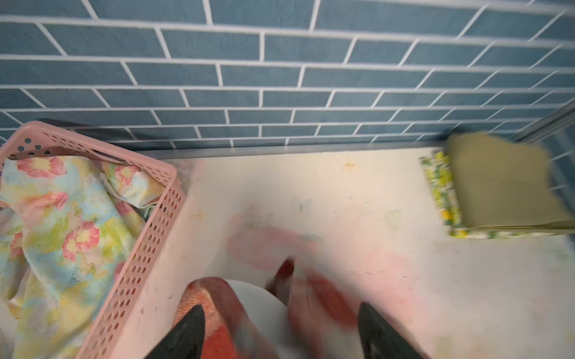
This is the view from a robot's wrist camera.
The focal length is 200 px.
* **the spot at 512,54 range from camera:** 35cm
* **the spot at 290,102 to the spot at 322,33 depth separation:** 10cm
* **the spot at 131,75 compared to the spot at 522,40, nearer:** the spot at 131,75
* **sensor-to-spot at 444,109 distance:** 46cm
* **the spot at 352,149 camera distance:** 52cm
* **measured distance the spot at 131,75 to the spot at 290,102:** 24cm
